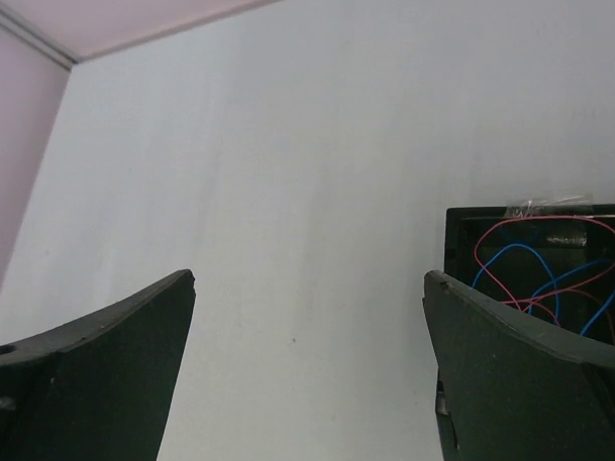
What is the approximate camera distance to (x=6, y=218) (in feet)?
2.357

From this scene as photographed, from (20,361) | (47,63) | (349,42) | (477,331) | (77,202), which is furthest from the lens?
(47,63)

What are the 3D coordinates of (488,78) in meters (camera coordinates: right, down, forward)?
(0.177, -0.150, 0.384)

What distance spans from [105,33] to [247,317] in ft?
1.999

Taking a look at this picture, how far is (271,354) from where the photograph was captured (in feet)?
1.318

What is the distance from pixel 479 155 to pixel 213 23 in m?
0.470

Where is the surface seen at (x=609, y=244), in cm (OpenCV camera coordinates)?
(20.9, 1.0, 26.9)

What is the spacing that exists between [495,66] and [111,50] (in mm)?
675

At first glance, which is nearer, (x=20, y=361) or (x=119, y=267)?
(x=20, y=361)

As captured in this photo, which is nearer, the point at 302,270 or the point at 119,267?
the point at 302,270

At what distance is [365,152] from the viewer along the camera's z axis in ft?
1.383

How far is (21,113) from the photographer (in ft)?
2.432

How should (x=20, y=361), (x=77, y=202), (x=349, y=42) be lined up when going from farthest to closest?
1. (x=77, y=202)
2. (x=349, y=42)
3. (x=20, y=361)

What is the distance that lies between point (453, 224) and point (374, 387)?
166 mm

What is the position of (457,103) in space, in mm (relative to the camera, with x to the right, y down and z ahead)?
(149, -127, 391)

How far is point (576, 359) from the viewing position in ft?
0.225

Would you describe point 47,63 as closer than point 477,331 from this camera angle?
No

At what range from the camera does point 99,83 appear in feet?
2.356

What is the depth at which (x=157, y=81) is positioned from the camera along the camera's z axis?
0.636m

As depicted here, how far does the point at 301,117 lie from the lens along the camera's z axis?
1.561 feet

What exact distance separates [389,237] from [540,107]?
180mm

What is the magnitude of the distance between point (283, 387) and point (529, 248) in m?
0.258

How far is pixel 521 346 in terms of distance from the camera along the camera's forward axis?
8.0cm
